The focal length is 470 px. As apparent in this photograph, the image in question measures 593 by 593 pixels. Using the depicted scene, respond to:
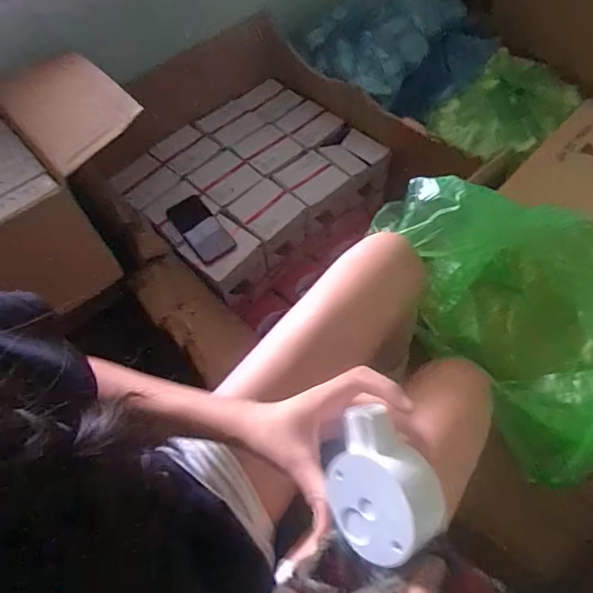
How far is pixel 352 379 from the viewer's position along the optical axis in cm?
31.2

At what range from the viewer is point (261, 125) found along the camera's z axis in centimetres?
111.2

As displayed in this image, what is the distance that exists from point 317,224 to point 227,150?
26.7cm

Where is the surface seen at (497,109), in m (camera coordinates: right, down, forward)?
(0.415, -0.387, 0.977)

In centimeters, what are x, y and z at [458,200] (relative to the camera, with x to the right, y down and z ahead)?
(19.5, -11.5, 56.9)

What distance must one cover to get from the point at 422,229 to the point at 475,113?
1.827 feet

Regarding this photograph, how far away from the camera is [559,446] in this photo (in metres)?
0.551

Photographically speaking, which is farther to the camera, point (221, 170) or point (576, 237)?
point (221, 170)

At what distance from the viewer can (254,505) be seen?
1.562 ft

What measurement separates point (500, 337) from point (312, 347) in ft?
1.051

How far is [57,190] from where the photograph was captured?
26.58 inches

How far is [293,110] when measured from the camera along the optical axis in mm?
1116

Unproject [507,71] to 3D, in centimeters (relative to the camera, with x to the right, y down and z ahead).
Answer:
(44.6, -47.6, 100.0)

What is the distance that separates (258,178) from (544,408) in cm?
71.8

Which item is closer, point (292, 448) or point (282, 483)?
point (292, 448)

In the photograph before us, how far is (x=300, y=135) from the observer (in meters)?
1.097

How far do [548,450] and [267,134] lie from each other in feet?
2.812

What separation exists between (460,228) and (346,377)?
1.133 ft

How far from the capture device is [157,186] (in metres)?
1.036

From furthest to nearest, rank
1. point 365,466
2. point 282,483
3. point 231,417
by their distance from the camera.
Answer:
point 282,483
point 231,417
point 365,466

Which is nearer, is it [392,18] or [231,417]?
[231,417]

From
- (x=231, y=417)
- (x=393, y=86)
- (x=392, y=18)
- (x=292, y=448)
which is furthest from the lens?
(x=392, y=18)

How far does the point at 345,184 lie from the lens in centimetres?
103.9
